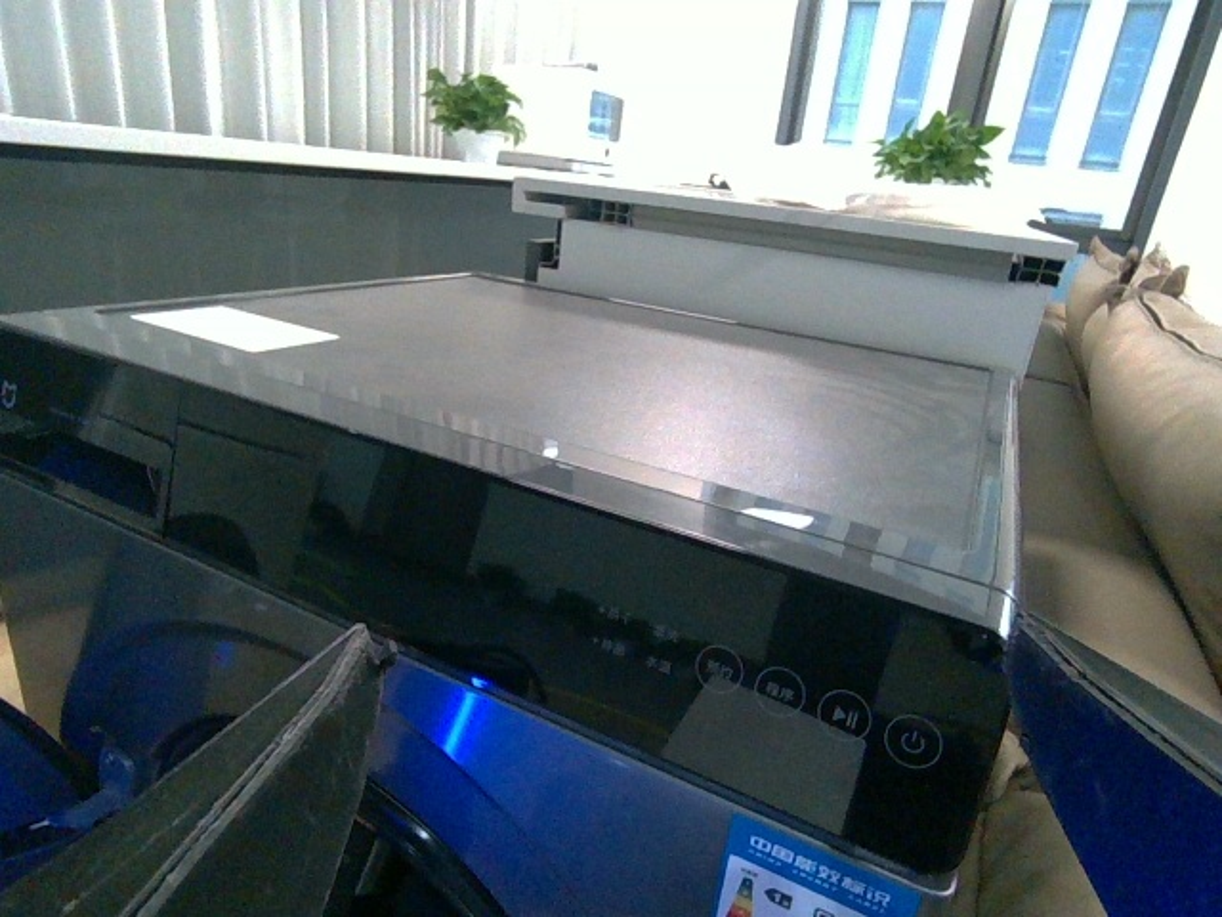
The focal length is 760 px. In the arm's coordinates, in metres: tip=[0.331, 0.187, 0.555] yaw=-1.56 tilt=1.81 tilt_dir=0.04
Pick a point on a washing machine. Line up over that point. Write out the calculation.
Washing machine: at (680, 562)
Where the gripper would land: below the image
Gap right in the image ~ 0.024 m
Gap up in the image ~ 0.174 m
Image right, in the arm's axes = (cos(yaw), sin(yaw)) = (cos(-1.56), sin(-1.56)) = (0.011, -1.000)
Image up, in the arm's axes = (-sin(yaw), cos(yaw)) = (1.000, 0.011)
Move = gap right * image right + gap up * image up = 0.024 * (0.011, -1.000) + 0.174 * (1.000, 0.011) = (0.174, -0.022) m
New position = tip + move = (0.331, 0.187) + (0.174, -0.022) = (0.505, 0.165) m
Length of the move = sqrt(0.174**2 + (-0.022)**2) = 0.175 m
Lined up before the move (within 0.02 m)? 0.175 >= 0.02, so no
